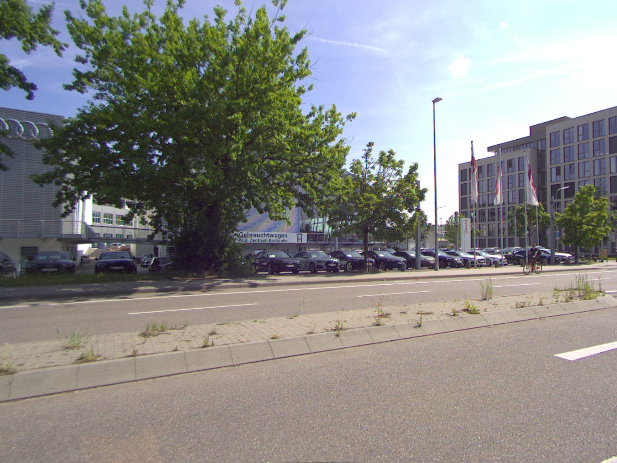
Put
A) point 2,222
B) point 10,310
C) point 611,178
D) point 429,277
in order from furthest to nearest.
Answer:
point 611,178
point 2,222
point 429,277
point 10,310

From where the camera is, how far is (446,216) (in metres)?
59.6

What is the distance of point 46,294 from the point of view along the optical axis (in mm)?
11716

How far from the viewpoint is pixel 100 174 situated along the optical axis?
15.7 metres

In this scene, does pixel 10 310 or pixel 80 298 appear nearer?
pixel 10 310

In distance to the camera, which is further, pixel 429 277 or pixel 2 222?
pixel 2 222

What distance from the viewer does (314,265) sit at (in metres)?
22.7

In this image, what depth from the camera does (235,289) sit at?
1227cm

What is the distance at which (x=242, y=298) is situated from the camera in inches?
393

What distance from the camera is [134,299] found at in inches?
401

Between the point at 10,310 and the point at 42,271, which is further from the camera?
the point at 42,271

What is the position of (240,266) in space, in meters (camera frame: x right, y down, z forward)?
(-3.22, 1.58, 18.10)

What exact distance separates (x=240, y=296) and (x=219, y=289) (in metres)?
1.95

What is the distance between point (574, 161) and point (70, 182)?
85470mm

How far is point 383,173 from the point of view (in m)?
21.7

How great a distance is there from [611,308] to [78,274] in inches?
670

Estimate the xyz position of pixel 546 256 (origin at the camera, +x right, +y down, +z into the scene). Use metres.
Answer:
(22.24, 2.23, 34.34)

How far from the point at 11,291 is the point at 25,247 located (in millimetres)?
22569

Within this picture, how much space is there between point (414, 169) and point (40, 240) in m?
28.7

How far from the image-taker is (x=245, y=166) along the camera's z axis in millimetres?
16327

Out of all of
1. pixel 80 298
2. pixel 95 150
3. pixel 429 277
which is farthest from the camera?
pixel 429 277

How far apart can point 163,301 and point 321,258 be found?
13859 millimetres

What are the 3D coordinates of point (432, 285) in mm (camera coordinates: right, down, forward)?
(4284, 1786, 12835)
